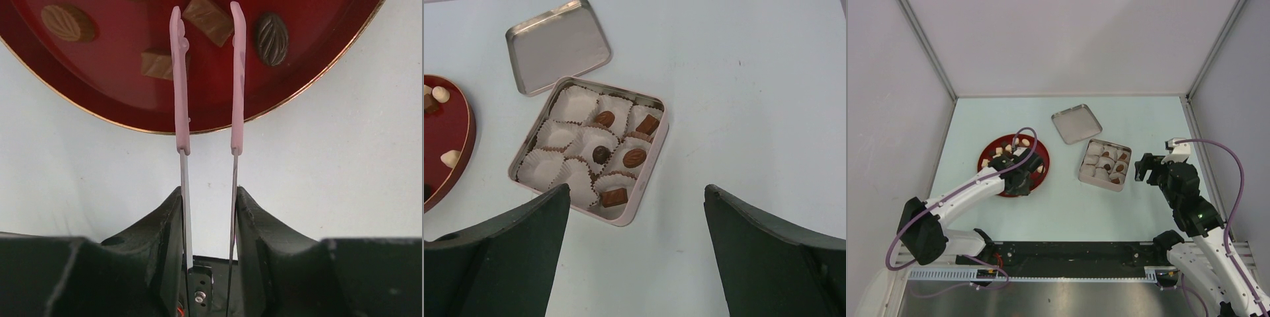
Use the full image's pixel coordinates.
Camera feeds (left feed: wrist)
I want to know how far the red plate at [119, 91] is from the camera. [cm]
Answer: 22.4
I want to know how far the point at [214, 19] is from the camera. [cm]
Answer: 17.4
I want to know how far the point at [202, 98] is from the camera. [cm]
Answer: 21.3
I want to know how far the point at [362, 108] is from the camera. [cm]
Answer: 20.2
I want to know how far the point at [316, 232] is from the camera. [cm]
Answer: 25.8
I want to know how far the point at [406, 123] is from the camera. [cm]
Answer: 20.1
